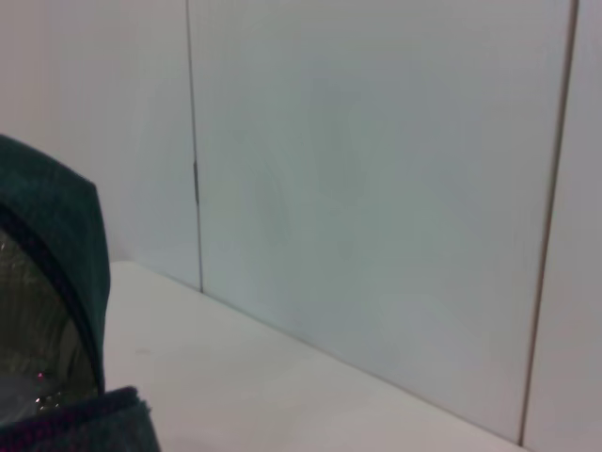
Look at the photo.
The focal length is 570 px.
The range from the camera to the spot at <392, 348> is 438 mm.
The camera's distance to the pale panelled wall located at <376, 188> comes out to 414 mm.
When the spot at <530, 314> and the spot at <128, 53> are compared by distance to the camera, the closer is the spot at <530, 314>.
The direct distance between the pale panelled wall located at <376, 188> and the spot at <347, 352> works out to 149 mm.
In this photo, of the spot at <313, 130> and the spot at <529, 416>, the one closer to the camera is the spot at <529, 416>.
The spot at <320, 80> appears at a camera distance of 431 mm.
The camera's distance to the spot at <347, 352> comes out to 478 mm.
